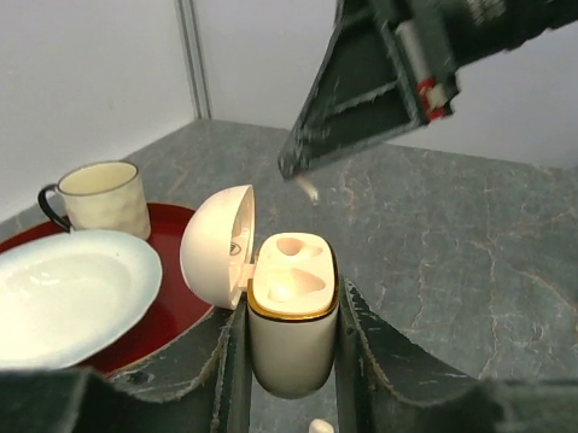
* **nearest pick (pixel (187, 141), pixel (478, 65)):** Pixel (478, 65)
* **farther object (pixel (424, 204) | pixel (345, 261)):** Pixel (424, 204)
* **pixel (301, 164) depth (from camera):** 263 millimetres
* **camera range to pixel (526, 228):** 554 millimetres
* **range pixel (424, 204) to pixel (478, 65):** 254 millimetres
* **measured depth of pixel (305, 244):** 130 millimetres
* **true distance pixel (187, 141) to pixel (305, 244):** 776 millimetres
